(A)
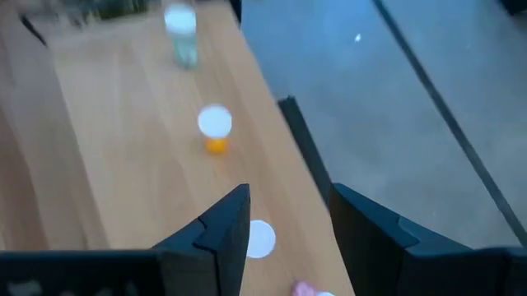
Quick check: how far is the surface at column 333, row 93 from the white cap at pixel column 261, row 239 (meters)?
1.37 m.
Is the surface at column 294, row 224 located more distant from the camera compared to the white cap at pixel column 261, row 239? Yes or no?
Yes.
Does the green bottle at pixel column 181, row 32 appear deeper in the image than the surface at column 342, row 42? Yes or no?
No.
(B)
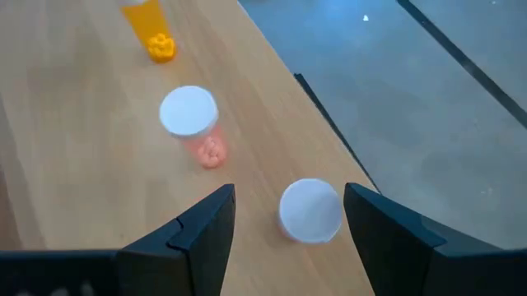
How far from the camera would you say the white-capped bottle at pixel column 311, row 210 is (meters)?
0.11 m.
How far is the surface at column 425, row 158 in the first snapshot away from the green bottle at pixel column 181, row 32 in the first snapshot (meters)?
1.55 m.
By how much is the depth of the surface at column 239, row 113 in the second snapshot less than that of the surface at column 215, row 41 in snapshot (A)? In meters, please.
0.10 m.
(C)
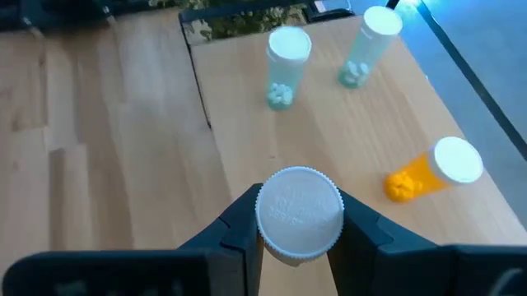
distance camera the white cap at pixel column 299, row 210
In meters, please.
0.08 m.
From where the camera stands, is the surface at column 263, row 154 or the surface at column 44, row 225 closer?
The surface at column 263, row 154.
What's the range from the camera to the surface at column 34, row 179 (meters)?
0.32 m.
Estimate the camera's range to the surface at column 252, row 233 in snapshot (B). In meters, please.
0.17 m.
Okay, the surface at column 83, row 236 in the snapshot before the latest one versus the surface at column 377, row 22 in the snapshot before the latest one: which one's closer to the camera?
The surface at column 83, row 236 in the snapshot before the latest one.
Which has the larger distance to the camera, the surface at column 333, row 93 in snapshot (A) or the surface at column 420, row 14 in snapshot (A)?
The surface at column 420, row 14 in snapshot (A).
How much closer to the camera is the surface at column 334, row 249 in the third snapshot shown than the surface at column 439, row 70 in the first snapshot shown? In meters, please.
1.57 m.
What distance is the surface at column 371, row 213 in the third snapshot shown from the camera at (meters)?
0.08 m.
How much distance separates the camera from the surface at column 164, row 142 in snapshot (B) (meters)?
0.18 m.
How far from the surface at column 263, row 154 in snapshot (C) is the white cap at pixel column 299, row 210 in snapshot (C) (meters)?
0.12 m.
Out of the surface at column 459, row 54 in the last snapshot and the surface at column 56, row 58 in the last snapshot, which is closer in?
The surface at column 56, row 58 in the last snapshot.
